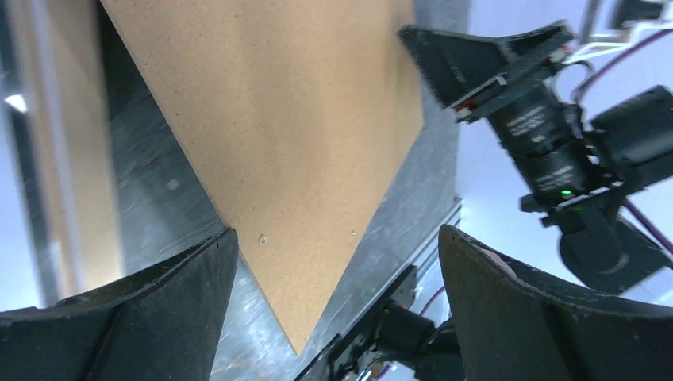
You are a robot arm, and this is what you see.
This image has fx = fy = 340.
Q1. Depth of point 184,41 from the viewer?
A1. 5.3 inches

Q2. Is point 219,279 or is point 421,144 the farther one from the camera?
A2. Point 421,144

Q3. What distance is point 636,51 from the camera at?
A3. 16.6 inches

